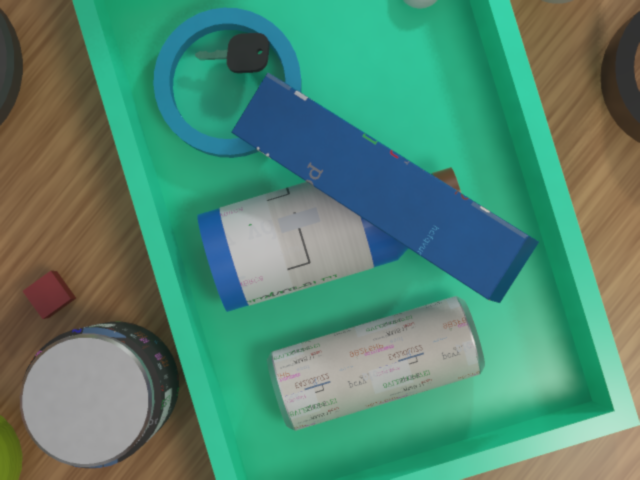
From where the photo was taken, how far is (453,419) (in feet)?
3.09

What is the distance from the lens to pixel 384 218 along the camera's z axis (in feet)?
2.75

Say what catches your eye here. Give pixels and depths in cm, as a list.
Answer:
- block (49, 294): 92.5 cm

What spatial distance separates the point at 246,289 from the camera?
888mm

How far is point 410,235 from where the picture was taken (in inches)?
32.71

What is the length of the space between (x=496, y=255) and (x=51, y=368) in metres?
0.26

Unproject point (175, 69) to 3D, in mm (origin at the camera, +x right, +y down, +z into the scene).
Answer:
(-97, -114, 948)

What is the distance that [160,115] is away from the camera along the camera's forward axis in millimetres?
948

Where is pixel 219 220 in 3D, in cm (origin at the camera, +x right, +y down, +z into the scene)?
(-6.3, -1.2, 89.0)

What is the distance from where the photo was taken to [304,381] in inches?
35.06

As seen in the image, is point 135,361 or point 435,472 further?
point 435,472

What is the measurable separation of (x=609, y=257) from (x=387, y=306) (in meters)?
0.15

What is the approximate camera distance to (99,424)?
0.81 m

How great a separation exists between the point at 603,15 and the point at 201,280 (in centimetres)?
32.4

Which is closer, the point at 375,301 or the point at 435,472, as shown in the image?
the point at 435,472

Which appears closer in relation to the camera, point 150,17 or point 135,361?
point 135,361

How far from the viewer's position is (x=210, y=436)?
2.856 feet

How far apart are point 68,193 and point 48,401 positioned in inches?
7.29
